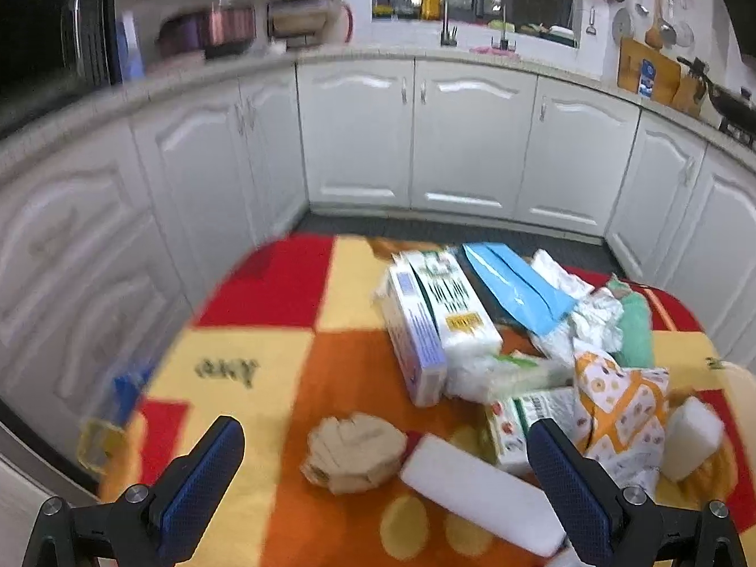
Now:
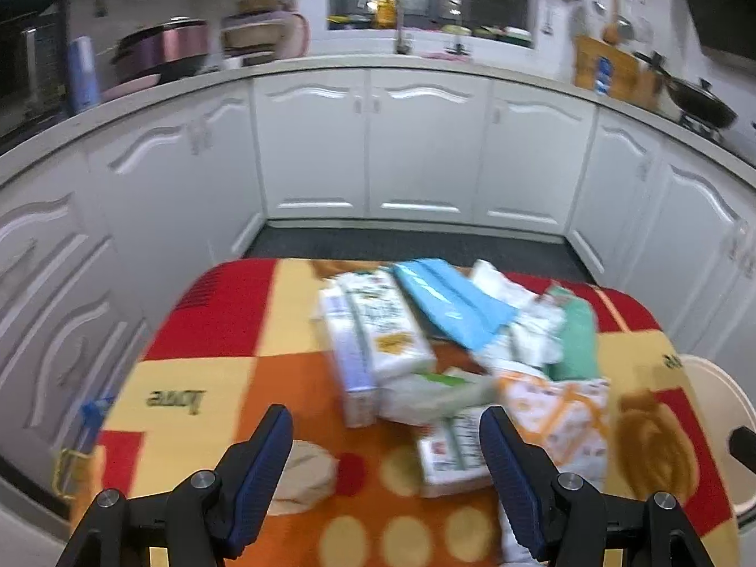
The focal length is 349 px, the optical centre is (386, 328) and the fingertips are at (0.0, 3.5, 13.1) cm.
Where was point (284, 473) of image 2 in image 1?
[349, 449]
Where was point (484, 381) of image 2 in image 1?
[551, 365]
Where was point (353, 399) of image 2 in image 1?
[425, 375]
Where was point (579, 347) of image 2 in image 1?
[637, 338]
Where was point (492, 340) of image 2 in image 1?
[554, 327]
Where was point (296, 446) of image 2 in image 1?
[362, 422]
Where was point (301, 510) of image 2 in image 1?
[366, 488]
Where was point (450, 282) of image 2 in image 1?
[514, 268]
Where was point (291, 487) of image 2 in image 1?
[362, 462]
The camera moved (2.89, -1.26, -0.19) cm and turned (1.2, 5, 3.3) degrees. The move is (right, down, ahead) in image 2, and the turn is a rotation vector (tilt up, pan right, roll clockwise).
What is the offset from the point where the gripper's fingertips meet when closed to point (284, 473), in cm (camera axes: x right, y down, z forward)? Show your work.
Same point in image 1: (349, 449)
Lens distortion: too large to triangulate
Depth ≈ 18.2 cm
Right of the camera ≈ -5.9 cm
Down from the camera ≈ 8.3 cm
From the fingertips = (right, down, depth) − fingertips = (-5.9, 8.3, 18.2) − (0.0, 3.5, 13.1) = (-5.9, 4.8, 5.1) cm
Between the fingers? no
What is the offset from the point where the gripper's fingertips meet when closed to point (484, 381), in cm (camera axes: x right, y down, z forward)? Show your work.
Same point in image 1: (551, 365)
Lens distortion: too large to triangulate
Depth ≈ 23.6 cm
Right of the camera ≈ 6.8 cm
Down from the camera ≈ 3.7 cm
From the fingertips = (right, down, depth) − fingertips = (6.8, 3.7, 23.6) − (0.0, 3.5, 13.1) = (6.8, 0.2, 10.5) cm
Between the fingers? no
